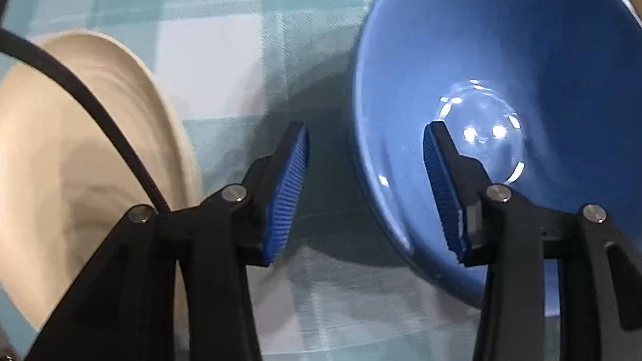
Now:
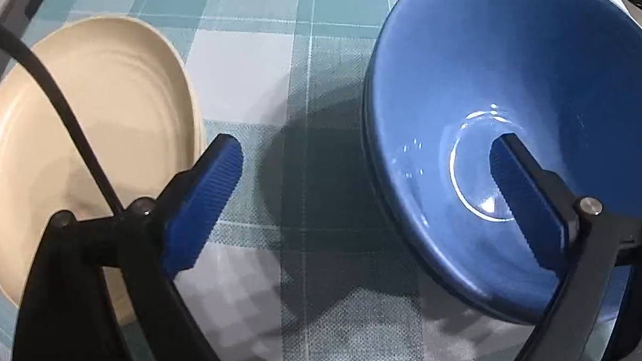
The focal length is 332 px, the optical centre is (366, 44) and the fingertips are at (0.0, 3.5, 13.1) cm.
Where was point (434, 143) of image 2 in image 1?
[413, 122]
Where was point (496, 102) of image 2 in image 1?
[477, 77]
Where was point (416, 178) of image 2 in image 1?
[392, 163]
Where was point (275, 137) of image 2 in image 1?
[257, 128]
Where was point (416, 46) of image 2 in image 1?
[399, 34]
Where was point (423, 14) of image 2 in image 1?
[405, 3]
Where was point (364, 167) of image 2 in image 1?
[346, 151]
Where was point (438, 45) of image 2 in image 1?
[419, 29]
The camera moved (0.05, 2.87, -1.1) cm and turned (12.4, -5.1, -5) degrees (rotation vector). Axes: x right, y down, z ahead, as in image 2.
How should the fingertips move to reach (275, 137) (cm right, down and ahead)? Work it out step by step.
In image 1: (257, 128)
Lens distortion: small
Corrected for the turn = (257, 128) rotated by (-12.4, 5.1, 5) degrees = (271, 197)
Disparity in y = 197 - 137 = 60 px
Pixels from centre = 197 - 44 = 153 px
Depth = (focal length * move down - pixels from centre * move ahead) / disparity = (332 * 2.87 - 153 * (-1.1)) / 60 = (952.84 - (-168.3)) / 60 = 1121.14 / 60 = 18.7 cm
Right of the camera ~ -5.4 cm
Down from the camera ~ 5.5 cm
From the fingertips = (right, down, depth) - fingertips = (-5.4, 5.5, 18.7) - (0.0, 3.5, 13.1) = (-5.4, 2.0, 5.6) cm
Would the fingertips close on that exact spot? no
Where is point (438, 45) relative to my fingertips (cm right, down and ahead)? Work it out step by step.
In image 1: (419, 29)
Lens distortion: small
Corrected for the turn = (419, 29) rotated by (-12.4, 5.1, 5) degrees = (449, 108)
Disparity in y = 108 - 45 = 63 px
Pixels from centre = 108 - 44 = 64 px
Depth = (focal length * move down - pixels from centre * move ahead) / disparity = (332 * 2.87 - 64 * (-1.1)) / 63 = (952.84 - (-70.4)) / 63 = 1023.24 / 63 = 16.2 cm
Right of the camera = (x - centre x) * depth / focal length = (438 - 366) * 16.2 / 332 = 3.5 cm
Down from the camera = (y - centre y) * depth / focal length = (45 - 44) * 16.2 / 332 = 0.0 cm
From the fingertips = (right, down, depth) - fingertips = (3.5, 0.0, 16.2) - (0.0, 3.5, 13.1) = (3.5, -3.5, 3.1) cm
Would the fingertips close on that exact spot? no
